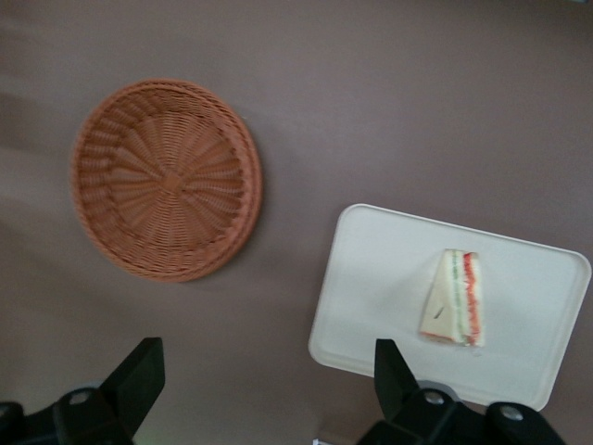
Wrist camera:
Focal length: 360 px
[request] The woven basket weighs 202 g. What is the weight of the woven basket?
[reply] The woven basket weighs 202 g.
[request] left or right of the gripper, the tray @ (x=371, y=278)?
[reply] right
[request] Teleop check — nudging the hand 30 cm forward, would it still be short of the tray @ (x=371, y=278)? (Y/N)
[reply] Y
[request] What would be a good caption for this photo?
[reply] A wicker basket sits near a white tray holding a wedge-shaped sandwich, with black gripper fingers at the edge.
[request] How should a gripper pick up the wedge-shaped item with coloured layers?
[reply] Gently, without squeezing it.
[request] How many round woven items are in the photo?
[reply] There is one round woven item.
